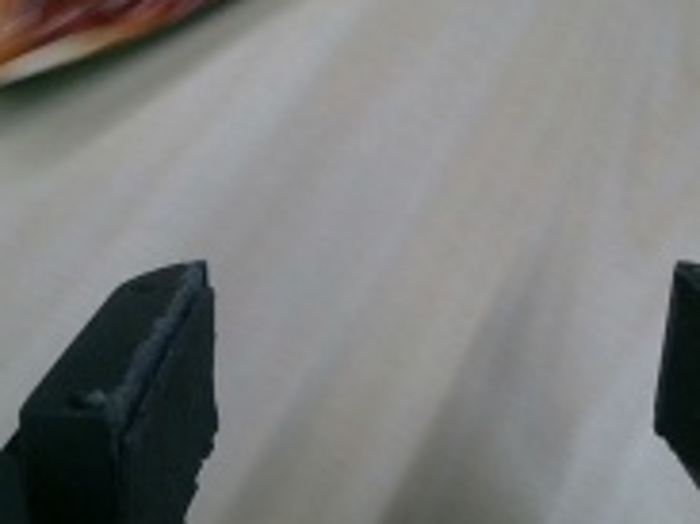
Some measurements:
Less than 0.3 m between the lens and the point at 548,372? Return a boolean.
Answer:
True
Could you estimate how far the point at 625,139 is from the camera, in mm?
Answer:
Close to 164 mm.
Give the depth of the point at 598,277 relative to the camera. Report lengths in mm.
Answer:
Roughly 149 mm.
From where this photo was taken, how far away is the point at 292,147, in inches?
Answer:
6.1 in or so.
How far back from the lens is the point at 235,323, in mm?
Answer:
Estimated at 137 mm.
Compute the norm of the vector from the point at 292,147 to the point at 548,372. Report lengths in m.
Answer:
Approximately 0.061 m.
